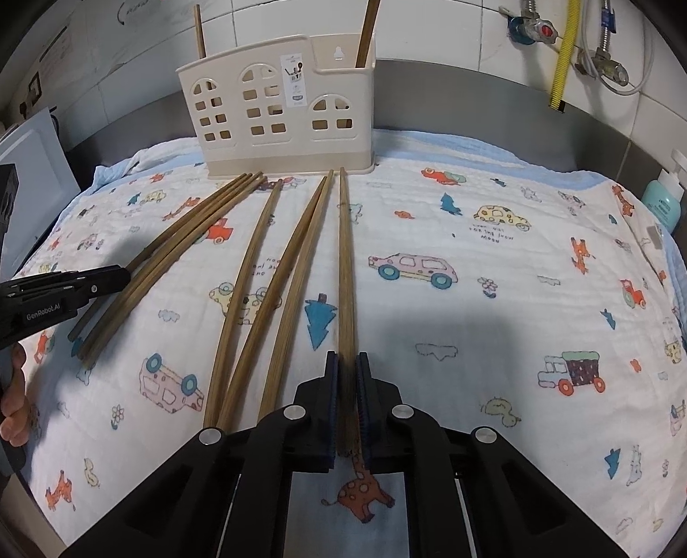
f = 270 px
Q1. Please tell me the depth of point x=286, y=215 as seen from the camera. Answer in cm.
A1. 21.0 centimetres.

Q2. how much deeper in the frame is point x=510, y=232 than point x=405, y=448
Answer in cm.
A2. 12.4 centimetres.

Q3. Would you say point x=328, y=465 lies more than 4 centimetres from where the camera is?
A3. Yep.

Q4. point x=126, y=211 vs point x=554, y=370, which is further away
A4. Point x=126, y=211.

